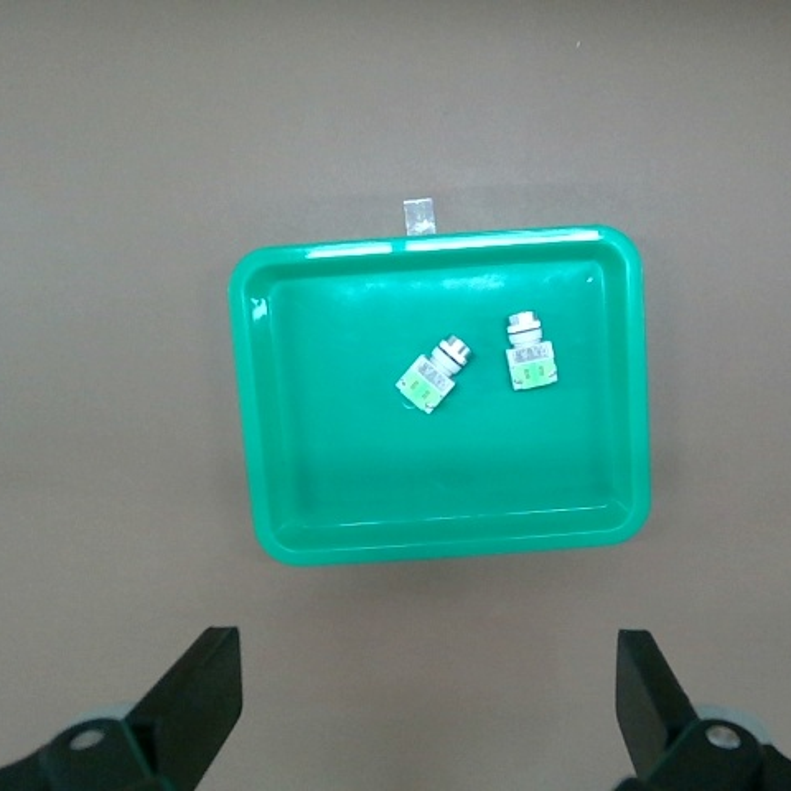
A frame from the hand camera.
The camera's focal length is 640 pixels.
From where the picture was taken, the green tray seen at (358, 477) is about 551 mm away.
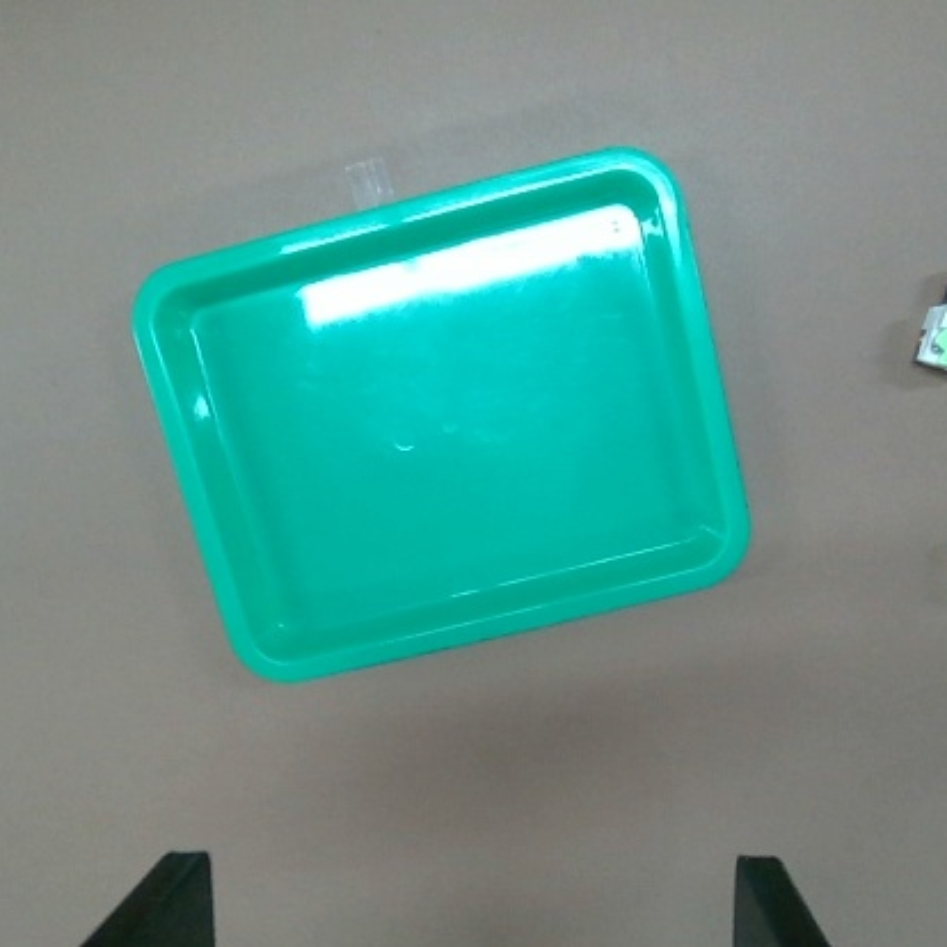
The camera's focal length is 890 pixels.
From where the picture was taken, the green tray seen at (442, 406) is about 552 mm away.
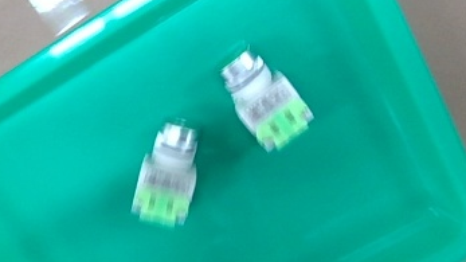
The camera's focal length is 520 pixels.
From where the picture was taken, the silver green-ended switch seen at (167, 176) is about 339 mm away.
